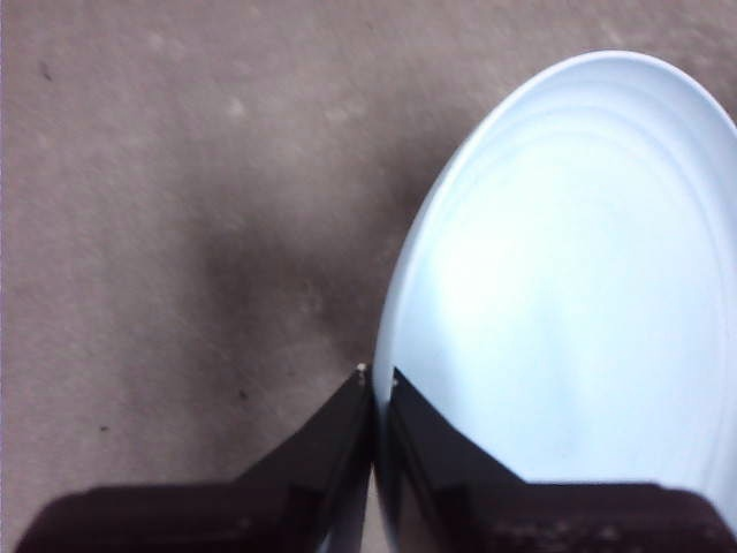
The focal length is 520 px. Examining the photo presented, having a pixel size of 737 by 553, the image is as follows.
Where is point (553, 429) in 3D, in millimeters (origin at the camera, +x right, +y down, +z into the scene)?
(61, 52, 181)

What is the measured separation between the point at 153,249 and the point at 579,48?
0.375 m

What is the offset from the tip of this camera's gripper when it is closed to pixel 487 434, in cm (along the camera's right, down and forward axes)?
(3.5, 2.3, 3.2)

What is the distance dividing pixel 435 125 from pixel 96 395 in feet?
0.941

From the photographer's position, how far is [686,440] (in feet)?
0.697

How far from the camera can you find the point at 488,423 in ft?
0.543

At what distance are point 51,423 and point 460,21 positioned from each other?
41.0cm

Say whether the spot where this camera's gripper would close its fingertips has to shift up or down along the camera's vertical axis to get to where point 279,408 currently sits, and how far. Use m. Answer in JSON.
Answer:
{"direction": "down", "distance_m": 0.048}

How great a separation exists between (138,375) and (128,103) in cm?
19.3

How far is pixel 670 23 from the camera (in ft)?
1.548

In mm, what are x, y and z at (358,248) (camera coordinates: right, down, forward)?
(-12, -19, 343)

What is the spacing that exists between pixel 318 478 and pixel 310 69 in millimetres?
371

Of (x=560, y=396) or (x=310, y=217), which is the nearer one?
(x=560, y=396)

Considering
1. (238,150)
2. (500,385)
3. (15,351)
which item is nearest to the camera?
(500,385)

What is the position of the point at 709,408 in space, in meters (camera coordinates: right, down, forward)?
(0.139, 0.055, 0.219)

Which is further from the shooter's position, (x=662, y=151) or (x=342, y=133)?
(x=342, y=133)

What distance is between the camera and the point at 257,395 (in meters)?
0.300

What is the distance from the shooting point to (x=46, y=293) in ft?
1.007

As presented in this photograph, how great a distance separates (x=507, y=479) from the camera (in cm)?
7.8

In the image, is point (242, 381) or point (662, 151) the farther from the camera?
point (242, 381)

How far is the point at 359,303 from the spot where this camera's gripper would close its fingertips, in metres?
0.196

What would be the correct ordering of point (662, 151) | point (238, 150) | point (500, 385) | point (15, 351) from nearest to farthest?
point (500, 385) < point (662, 151) < point (15, 351) < point (238, 150)

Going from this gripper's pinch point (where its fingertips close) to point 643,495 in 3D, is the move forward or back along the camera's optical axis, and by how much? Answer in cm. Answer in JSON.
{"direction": "back", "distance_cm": 7.7}

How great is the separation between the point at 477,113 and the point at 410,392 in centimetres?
33.4

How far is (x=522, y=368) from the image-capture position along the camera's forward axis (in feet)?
0.573

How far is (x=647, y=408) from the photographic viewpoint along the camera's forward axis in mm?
204

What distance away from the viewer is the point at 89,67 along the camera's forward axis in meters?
0.372
